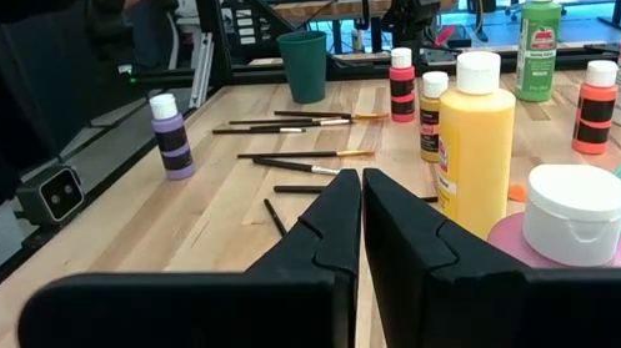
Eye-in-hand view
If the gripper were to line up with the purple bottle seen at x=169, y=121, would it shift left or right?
Left.
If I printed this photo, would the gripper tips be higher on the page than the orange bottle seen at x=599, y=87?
No.
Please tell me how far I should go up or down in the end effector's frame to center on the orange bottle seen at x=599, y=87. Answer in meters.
Down by 0.059m.
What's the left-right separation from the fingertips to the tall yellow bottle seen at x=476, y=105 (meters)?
Right by 0.083m.
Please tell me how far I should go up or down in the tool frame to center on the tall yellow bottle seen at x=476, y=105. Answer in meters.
Down by 0.025m.
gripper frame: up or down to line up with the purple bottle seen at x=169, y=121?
Down.
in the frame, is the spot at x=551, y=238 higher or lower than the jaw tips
Lower.
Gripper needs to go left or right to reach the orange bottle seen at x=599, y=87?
Right.
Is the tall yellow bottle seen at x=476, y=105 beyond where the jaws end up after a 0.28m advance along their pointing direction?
No.
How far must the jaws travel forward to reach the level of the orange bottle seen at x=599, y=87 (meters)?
Roughly 0.313m.
